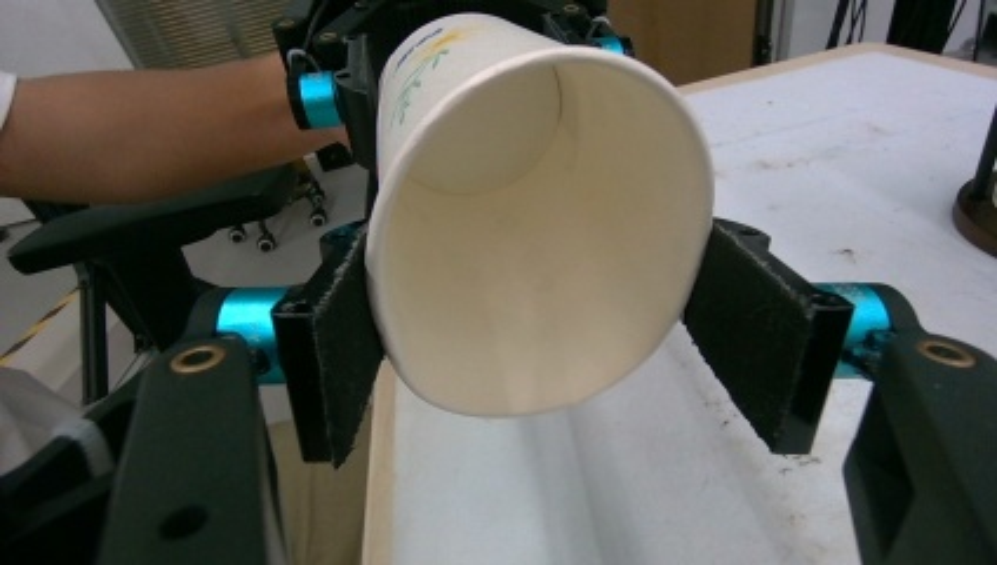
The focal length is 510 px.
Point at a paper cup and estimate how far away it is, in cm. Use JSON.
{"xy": [544, 205], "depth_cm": 13.3}
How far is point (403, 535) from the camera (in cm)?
20.1
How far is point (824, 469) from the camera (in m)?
0.188
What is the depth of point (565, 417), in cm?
23.1
